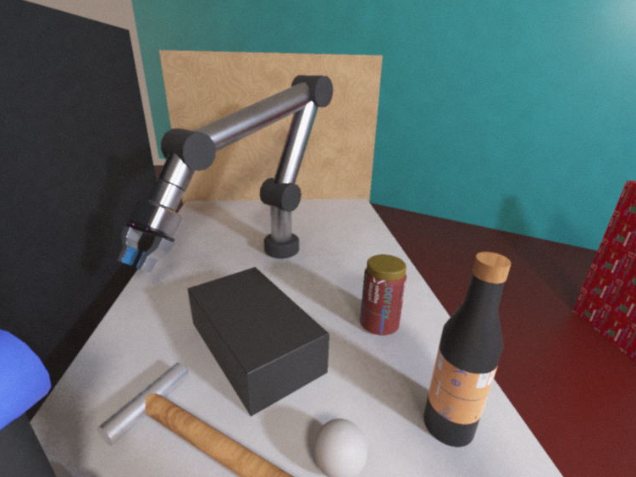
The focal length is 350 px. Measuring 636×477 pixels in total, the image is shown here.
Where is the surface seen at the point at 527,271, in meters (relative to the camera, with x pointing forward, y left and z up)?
(2.336, -1.400, -0.221)

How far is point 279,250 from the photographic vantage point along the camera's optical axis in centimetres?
78.1

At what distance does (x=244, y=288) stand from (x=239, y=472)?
10.16 inches

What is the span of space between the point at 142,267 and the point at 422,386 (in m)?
0.445

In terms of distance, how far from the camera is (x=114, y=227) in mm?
823

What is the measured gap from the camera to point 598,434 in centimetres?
128.4

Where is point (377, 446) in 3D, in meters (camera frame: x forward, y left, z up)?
(0.402, -0.068, -0.239)

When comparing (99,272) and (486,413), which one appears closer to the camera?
(486,413)

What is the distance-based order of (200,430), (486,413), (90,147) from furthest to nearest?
1. (90,147)
2. (486,413)
3. (200,430)

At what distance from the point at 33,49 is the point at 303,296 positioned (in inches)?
24.27

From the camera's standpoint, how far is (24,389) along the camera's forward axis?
235 millimetres

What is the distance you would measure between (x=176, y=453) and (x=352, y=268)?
47.8cm

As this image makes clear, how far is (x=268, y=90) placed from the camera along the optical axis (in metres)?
1.013

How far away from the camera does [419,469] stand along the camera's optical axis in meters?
0.379

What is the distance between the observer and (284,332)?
0.464 m

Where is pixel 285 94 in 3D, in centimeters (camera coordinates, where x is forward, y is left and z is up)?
(68.7, 6.5, 28.7)

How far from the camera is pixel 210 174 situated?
3.613ft

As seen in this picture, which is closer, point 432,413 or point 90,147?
point 432,413

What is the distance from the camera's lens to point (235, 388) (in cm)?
45.6

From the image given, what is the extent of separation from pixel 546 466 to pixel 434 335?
218mm

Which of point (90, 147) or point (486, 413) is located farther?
point (90, 147)

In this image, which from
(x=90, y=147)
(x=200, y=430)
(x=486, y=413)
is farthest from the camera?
(x=90, y=147)

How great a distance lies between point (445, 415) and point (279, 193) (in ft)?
1.637
